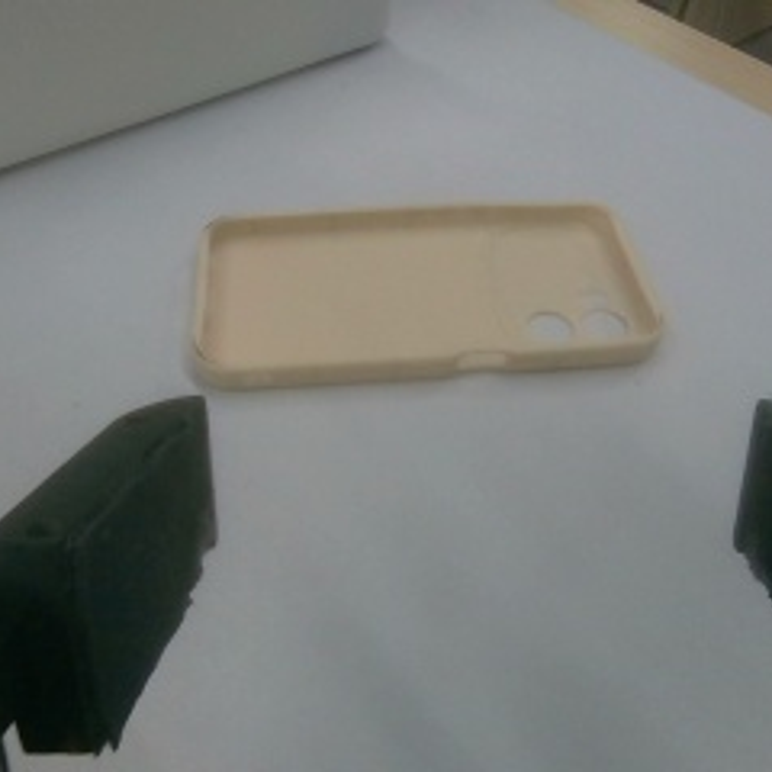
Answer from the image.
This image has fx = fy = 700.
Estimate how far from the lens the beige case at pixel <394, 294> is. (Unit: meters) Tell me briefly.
It's roughly 0.267 metres from the lens.
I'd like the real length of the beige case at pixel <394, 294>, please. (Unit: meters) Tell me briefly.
Somewhere around 0.170 metres.
